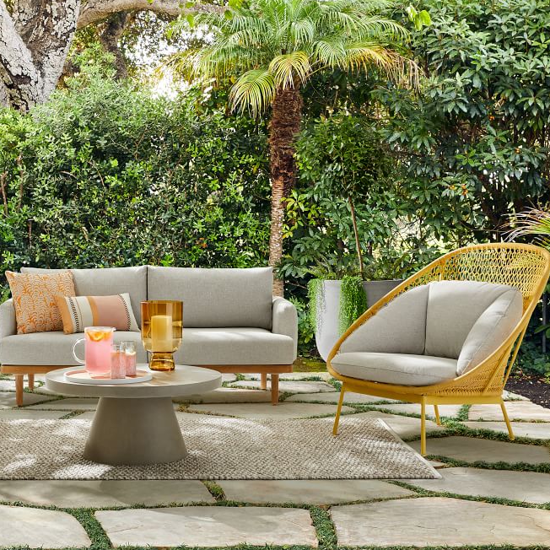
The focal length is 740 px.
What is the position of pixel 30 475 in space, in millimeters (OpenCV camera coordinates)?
(-991, 813, 3027)

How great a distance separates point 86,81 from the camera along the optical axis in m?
7.97

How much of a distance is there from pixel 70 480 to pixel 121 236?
152 inches

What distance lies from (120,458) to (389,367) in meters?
1.29

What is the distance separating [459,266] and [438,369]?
1.16 meters

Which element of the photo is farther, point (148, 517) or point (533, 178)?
point (533, 178)

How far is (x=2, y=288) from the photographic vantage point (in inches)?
257

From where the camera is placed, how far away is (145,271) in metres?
5.20

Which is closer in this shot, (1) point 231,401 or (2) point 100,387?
(2) point 100,387

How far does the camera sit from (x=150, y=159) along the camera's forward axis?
22.0 feet

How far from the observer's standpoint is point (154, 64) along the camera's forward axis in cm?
1231

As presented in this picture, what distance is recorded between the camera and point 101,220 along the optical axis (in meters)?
6.62

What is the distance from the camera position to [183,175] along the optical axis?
6.72 meters

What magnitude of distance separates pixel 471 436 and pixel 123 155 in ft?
14.0

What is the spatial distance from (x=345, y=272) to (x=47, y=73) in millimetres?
4262

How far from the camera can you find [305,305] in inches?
269

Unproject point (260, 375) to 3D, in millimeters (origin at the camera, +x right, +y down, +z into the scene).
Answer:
(-112, 765, 5642)

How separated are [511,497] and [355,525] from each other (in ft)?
2.35

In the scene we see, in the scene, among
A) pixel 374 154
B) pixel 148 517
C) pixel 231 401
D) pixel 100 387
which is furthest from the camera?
pixel 374 154

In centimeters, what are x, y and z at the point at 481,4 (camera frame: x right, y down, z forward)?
(172, -226, 616)

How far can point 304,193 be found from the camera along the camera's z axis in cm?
679

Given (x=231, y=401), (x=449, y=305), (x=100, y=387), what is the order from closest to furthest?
(x=100, y=387), (x=449, y=305), (x=231, y=401)

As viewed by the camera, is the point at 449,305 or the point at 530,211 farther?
the point at 530,211
